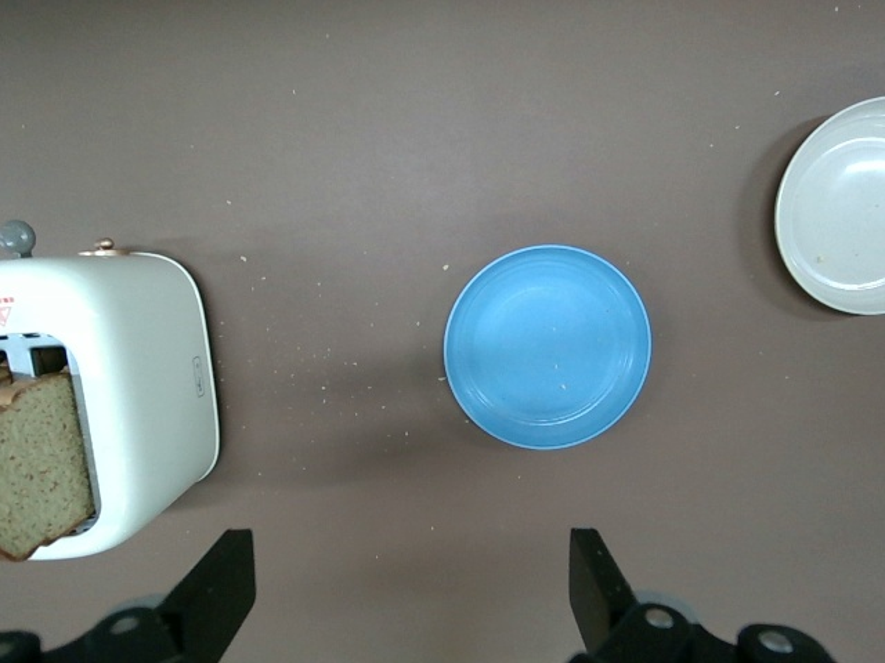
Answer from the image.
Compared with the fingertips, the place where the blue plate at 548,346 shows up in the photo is higher.
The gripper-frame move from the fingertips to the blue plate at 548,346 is 11 cm to the right, 2 cm up and 37 cm forward.
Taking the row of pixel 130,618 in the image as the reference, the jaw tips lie above it.
